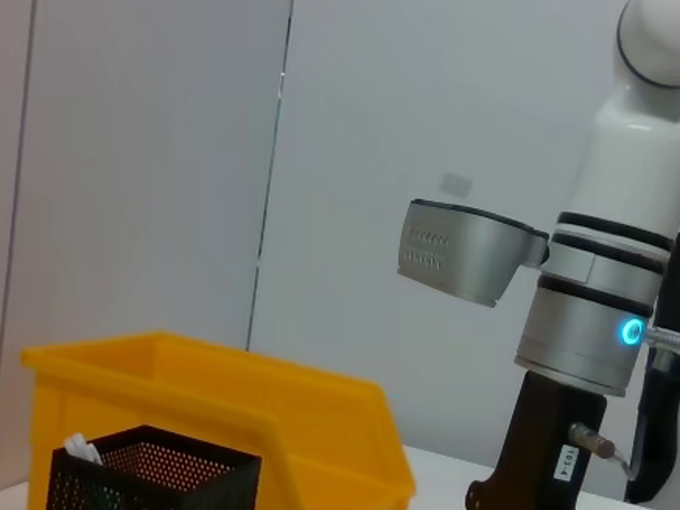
What's the distance from my viewpoint to the spot at 280,403? Roughly is fine. Reply in plain English.
The scene depth at the spot at 280,403 is 0.64 m.
How far is it from the spot at 497,384 over to the spot at 161,492? Roughly is fine. Reply in plain English.
The straight-line distance between the spot at 497,384 and the spot at 161,492 is 0.61 m.
Depth estimate for the spot at 21,182, please. Roughly is fine. Reply in plain English.
From the lens, the spot at 21,182 is about 0.64 m away.
Measure the straight-line distance from the spot at 441,137 to the spot at 21,182. Roughly is fine. Reply in plain English.
The spot at 441,137 and the spot at 21,182 are 0.46 m apart.
Camera distance of the spot at 161,492? Roughly is fine. Reply in plain English.
The z-distance from the camera to the spot at 161,492 is 0.40 m.
